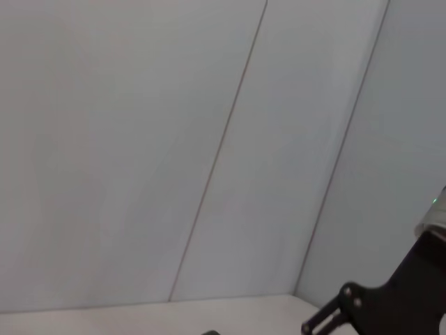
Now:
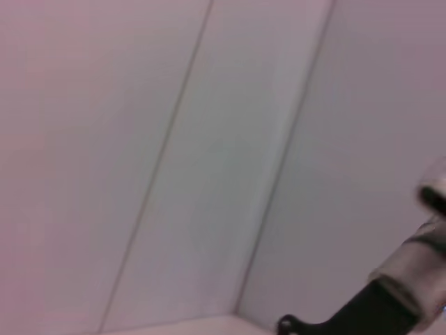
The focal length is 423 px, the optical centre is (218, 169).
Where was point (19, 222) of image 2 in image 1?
[99, 198]
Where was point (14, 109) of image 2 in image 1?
[95, 94]
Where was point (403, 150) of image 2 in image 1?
out of view
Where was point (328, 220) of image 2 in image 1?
[391, 207]
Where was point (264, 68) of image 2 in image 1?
[326, 52]
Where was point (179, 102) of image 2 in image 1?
[242, 88]
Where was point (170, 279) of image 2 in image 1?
[231, 258]
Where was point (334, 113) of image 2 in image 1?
[400, 97]
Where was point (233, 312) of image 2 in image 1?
[292, 292]
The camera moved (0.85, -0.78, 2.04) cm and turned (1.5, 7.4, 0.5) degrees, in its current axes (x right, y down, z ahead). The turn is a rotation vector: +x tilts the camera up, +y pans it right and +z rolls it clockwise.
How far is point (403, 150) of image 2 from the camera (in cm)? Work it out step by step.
Same point in image 1: out of view, so can't triangulate
Depth by eye ≈ 79.4 cm
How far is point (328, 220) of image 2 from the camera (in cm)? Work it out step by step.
Same point in image 1: (391, 207)
Lens distortion: small
Without the rotation = (391, 207) rotated by (-1.5, -7.4, -0.5) degrees = (331, 215)
Shift in y = 215 - 220 = -5 px, too small to triangulate
Depth by eye ≈ 83.6 cm
